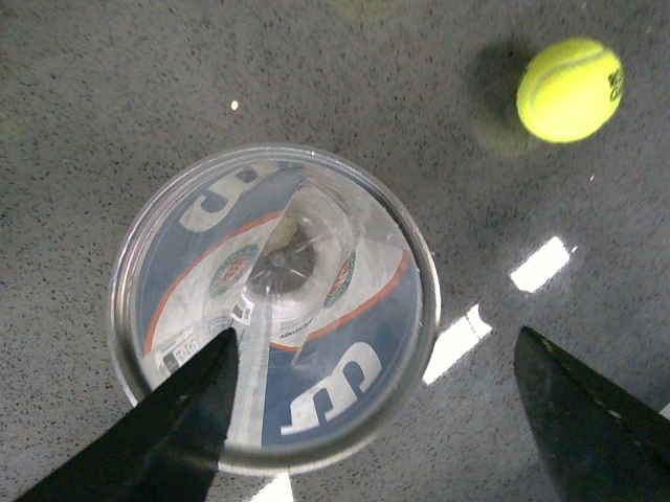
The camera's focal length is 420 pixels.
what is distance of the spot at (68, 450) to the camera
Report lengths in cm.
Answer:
Estimated at 28.9 centimeters.
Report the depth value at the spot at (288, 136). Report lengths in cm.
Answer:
Somewhere near 29.9 centimeters.
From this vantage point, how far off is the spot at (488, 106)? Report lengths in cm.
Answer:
Somewhere near 32.3 centimeters.
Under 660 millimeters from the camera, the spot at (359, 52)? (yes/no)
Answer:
yes
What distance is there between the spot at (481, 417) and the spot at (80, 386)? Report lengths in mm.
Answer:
About 305 millimeters, straight-line.
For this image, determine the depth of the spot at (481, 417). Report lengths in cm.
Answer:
The spot at (481, 417) sits about 34.1 centimeters away.
